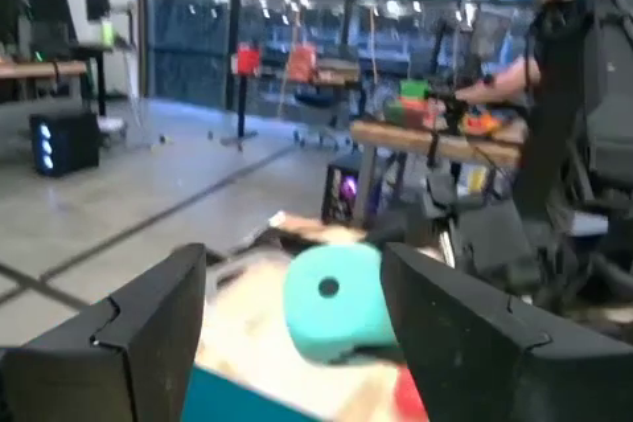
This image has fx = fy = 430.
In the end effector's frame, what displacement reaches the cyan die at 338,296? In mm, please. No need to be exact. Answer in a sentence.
Relative to the gripper's fingertips, the cyan die at 338,296 is positioned 48 mm to the right, 132 mm down and 180 mm forward.
